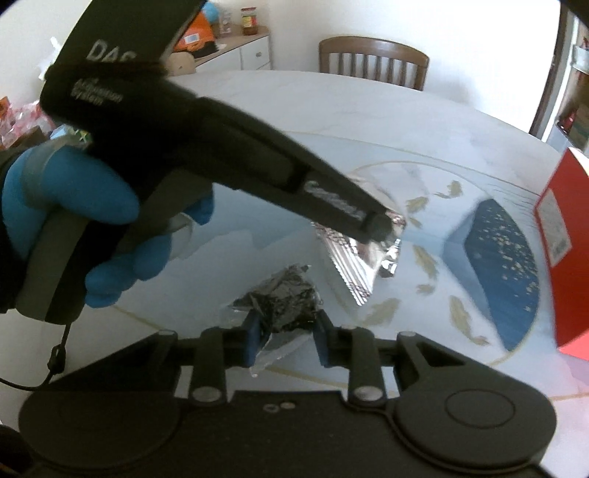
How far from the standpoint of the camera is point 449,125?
35.7cm

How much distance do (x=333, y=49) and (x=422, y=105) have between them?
669 millimetres

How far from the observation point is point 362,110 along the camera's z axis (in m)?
0.37

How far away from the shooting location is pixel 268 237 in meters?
0.22

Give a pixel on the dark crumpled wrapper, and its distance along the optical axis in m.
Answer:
(284, 298), 0.135 m

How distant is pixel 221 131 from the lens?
0.235 feet

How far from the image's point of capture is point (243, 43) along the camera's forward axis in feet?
2.51

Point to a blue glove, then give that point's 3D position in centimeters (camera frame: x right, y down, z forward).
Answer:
(89, 187), at (-6.3, -2.1, 6.8)

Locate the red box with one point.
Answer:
(567, 235)

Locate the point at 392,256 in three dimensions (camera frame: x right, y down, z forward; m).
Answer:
(0.075, 0.003, 0.187)

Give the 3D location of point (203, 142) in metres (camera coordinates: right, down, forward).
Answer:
(-0.024, -0.032, 0.072)

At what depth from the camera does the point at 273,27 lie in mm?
896

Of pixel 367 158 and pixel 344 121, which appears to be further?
pixel 344 121

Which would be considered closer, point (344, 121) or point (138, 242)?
point (138, 242)

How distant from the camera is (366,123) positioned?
346 mm

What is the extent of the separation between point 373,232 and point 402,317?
90 millimetres

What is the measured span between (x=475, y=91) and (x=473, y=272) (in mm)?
1171

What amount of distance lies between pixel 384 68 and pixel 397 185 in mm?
987

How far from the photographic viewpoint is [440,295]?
0.18 meters

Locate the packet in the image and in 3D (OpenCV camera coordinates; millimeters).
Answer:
[353,257], at (42, 3, 170)

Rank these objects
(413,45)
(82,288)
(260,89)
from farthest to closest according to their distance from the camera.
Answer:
(413,45)
(260,89)
(82,288)
